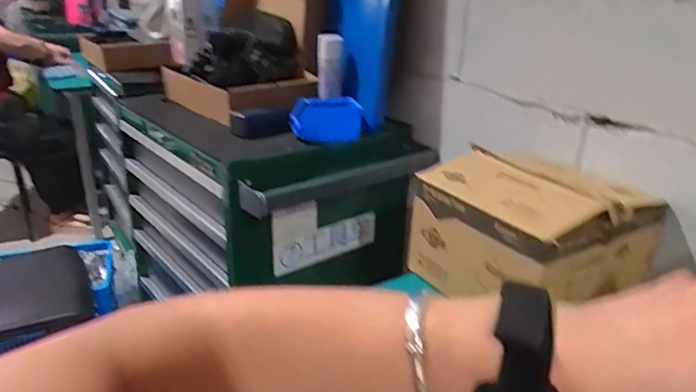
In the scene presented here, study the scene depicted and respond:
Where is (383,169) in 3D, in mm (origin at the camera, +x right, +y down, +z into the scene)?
(71, -52, 1074)

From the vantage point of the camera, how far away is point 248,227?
1.003 metres

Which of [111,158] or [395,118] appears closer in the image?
[395,118]

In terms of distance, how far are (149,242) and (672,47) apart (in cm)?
152.5

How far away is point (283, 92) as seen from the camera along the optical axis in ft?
3.748

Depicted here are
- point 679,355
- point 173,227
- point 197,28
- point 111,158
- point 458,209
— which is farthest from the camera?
point 111,158

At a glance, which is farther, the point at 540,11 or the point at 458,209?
the point at 540,11

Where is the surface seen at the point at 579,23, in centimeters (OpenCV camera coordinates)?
(35.5, -26.4, 83.4)

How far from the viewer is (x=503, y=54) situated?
95.8 centimetres

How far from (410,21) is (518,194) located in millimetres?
493

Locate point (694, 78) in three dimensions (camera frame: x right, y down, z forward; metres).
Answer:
(0.448, -0.151, 0.704)

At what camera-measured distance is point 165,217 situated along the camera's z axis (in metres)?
1.656

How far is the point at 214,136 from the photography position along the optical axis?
1224 mm

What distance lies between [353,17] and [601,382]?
1.023m

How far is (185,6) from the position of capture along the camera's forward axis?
1.404 metres

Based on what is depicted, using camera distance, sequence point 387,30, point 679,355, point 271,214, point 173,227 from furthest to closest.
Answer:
1. point 173,227
2. point 387,30
3. point 271,214
4. point 679,355

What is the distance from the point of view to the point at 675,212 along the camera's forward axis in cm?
76.6

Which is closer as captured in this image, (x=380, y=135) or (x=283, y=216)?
(x=283, y=216)

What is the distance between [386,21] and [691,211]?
0.636 meters

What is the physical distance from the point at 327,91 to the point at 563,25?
1.723 ft

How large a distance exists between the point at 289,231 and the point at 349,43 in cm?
42.1

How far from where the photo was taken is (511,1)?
0.919 m

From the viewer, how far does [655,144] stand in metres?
0.773
